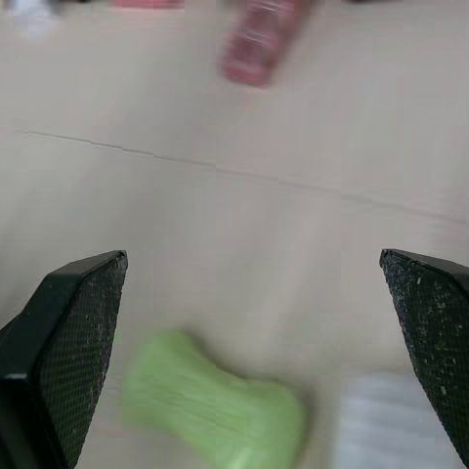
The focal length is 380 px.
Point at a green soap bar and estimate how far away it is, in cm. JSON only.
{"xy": [242, 424], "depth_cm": 15.5}
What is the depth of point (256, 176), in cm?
23.3
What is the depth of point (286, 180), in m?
0.222
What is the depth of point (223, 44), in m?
0.297
